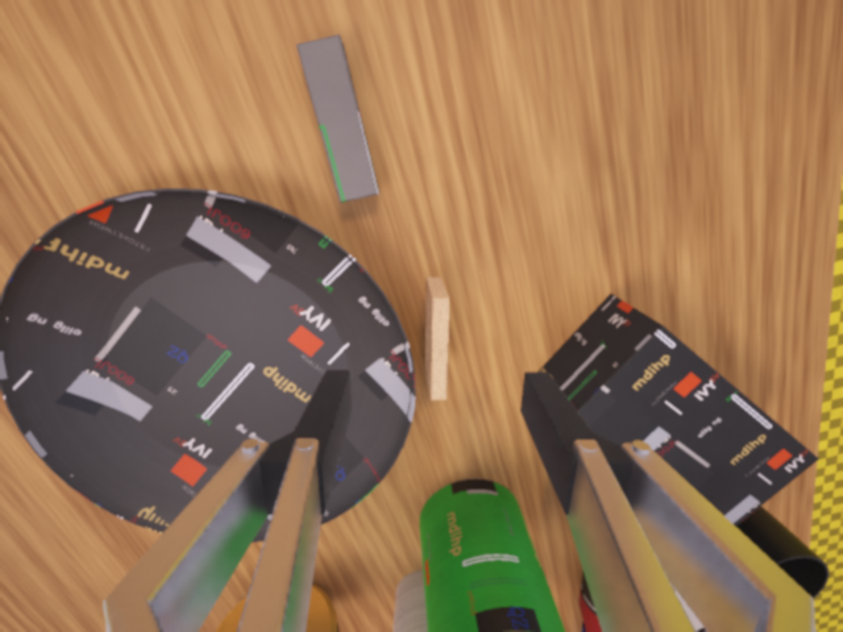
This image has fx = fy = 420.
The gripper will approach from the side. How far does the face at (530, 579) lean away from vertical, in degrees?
0 deg

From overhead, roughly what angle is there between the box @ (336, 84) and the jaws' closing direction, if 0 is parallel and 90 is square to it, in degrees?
77 deg

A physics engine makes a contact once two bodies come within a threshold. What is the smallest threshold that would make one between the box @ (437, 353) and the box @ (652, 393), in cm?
6.2 centimetres

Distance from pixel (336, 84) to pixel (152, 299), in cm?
15.4 centimetres

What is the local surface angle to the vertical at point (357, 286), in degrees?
57 deg

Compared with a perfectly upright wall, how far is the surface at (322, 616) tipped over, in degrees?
0 deg

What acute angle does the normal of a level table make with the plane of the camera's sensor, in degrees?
69 deg

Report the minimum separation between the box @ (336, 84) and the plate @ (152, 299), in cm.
1.7 centimetres

